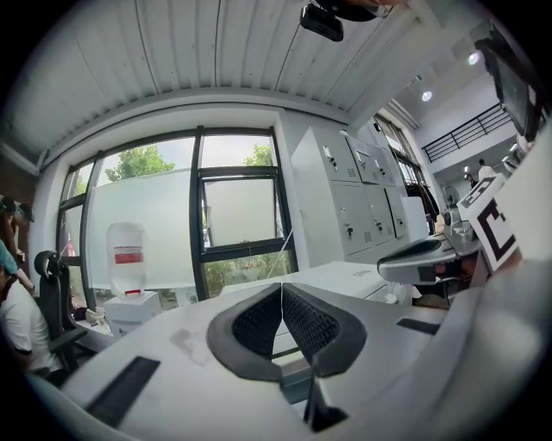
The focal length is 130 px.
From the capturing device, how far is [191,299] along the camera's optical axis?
104.6cm

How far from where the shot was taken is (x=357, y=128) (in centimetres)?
166.6

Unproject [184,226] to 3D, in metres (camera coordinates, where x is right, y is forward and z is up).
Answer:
(-0.897, 1.072, -0.058)

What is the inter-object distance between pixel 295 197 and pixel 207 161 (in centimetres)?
106.0

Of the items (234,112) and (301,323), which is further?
(234,112)

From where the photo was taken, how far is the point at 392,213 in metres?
0.854

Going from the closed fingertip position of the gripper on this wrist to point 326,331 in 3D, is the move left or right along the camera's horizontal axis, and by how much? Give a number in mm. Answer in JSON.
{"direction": "right", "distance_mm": 17}

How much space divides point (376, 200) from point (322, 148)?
1.781ft

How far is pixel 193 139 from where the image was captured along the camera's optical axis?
1.264 meters

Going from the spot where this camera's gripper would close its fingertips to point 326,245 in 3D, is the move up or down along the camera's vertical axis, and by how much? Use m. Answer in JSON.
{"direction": "down", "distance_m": 0.114}

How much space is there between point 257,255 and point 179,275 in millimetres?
777

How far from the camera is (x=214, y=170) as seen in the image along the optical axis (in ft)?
4.030

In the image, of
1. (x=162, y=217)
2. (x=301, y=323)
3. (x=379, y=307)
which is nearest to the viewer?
(x=379, y=307)

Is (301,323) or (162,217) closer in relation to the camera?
(301,323)

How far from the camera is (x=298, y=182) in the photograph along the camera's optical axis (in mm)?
1076

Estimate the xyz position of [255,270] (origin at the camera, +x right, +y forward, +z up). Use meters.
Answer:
(-0.238, 1.263, -0.510)

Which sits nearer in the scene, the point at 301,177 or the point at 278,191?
the point at 301,177

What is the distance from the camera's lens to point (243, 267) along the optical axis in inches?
48.21

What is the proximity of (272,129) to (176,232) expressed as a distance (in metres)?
1.664

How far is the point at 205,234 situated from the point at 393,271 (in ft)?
4.548

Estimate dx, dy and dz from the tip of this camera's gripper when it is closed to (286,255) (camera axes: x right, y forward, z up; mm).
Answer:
(73, 1245, -325)

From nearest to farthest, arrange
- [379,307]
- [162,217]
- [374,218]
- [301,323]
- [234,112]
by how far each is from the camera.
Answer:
[379,307] < [301,323] < [374,218] < [162,217] < [234,112]

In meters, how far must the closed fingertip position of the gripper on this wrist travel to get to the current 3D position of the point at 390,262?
0.136

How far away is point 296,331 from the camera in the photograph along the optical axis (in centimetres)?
7.7

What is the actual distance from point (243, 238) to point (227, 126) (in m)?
1.408

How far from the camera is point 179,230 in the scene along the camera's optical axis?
1.053 m

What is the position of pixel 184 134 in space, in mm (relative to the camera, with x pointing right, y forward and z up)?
(-1164, 1217, 1047)
